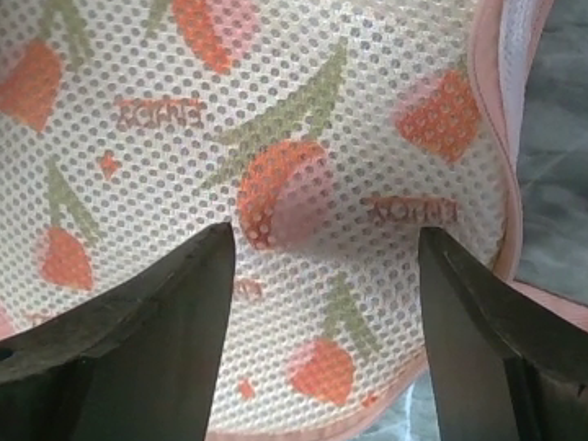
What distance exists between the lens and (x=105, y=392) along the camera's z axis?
7.8 centimetres

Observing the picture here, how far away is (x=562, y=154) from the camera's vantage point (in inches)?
5.85

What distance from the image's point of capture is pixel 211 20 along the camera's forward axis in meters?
0.14

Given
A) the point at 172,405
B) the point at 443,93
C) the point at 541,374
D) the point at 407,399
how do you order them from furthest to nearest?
1. the point at 407,399
2. the point at 443,93
3. the point at 172,405
4. the point at 541,374

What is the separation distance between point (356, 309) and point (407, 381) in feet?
0.08

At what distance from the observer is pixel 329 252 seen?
0.515ft

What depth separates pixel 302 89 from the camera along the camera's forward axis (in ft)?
0.46

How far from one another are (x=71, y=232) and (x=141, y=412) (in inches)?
3.90

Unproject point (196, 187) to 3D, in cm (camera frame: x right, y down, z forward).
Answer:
(-2.4, -0.8, 16.0)

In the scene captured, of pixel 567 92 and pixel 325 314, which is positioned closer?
pixel 567 92

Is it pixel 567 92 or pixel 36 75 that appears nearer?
pixel 567 92

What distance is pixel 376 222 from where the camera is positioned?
0.15 metres

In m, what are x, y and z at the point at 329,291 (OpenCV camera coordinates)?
(0.009, 0.017, 0.162)

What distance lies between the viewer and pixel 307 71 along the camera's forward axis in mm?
137

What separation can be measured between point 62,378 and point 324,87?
0.09 m

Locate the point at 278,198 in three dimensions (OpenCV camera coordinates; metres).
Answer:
(-0.003, -0.005, 0.153)

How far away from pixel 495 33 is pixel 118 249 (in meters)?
0.11

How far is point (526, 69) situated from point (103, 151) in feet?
0.34

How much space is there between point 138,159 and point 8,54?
4.1 cm

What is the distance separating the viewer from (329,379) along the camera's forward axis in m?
0.17

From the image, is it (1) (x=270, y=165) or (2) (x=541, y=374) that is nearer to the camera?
(2) (x=541, y=374)

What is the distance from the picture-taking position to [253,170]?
0.501ft

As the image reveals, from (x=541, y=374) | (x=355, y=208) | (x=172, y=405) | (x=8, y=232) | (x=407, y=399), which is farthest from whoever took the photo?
(x=407, y=399)
